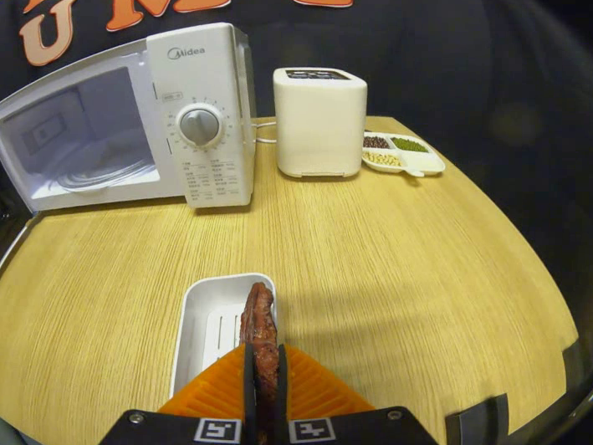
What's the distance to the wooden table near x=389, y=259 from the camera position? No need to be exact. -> Approximately 28 cm.
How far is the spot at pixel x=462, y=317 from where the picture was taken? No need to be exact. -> About 22 cm.
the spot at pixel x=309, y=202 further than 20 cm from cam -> yes
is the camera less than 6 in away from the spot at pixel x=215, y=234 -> no
